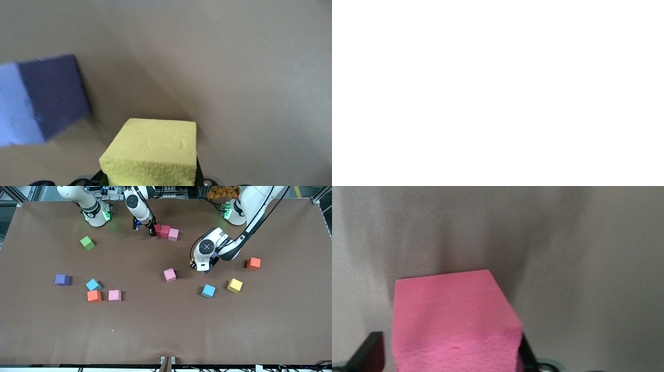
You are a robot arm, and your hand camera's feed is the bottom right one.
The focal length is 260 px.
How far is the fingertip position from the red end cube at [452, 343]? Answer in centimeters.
The red end cube at [452, 343] is 5.0 cm away.
